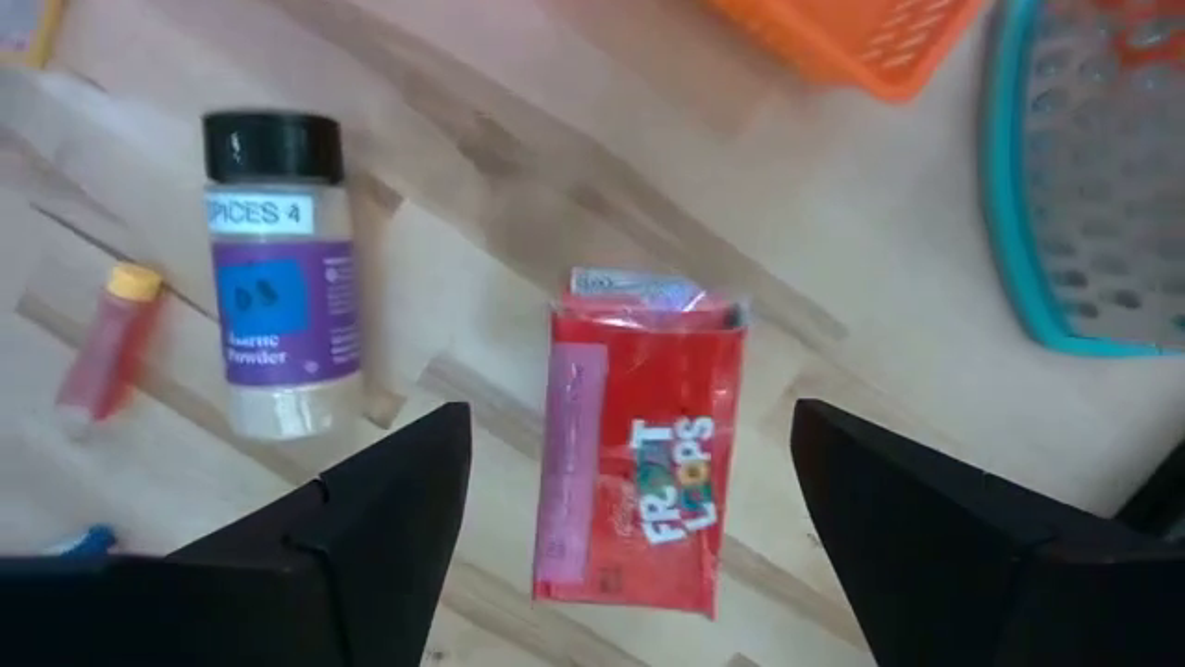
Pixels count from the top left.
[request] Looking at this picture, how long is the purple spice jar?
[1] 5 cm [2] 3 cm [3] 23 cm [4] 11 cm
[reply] 4
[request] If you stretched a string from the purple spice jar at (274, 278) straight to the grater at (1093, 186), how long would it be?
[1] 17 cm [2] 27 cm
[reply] 2
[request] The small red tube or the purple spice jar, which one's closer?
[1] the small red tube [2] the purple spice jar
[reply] 2
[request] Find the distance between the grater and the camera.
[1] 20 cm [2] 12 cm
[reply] 1
